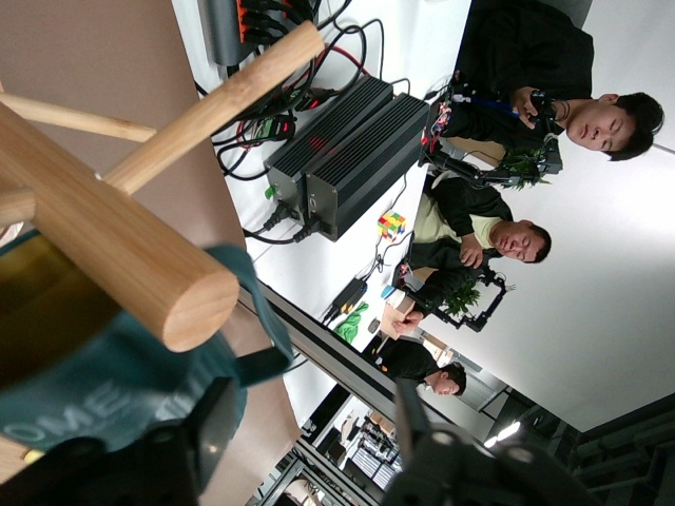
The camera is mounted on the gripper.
Query: Quick check: how far is the pole at (x=158, y=285) from the thin peg at (x=217, y=106)?
A) 5.9 centimetres B) 18.5 centimetres C) 10.5 centimetres D) 3.4 centimetres
Result: A)
Query: How long would the thin peg be if I held it up to a ruler?
A) 7.7 centimetres B) 4.8 centimetres
Result: A)
Query: Tell me the distance from the viewpoint to the thin peg.
A) 38.5 centimetres B) 12.4 centimetres C) 21.9 centimetres
Result: B)
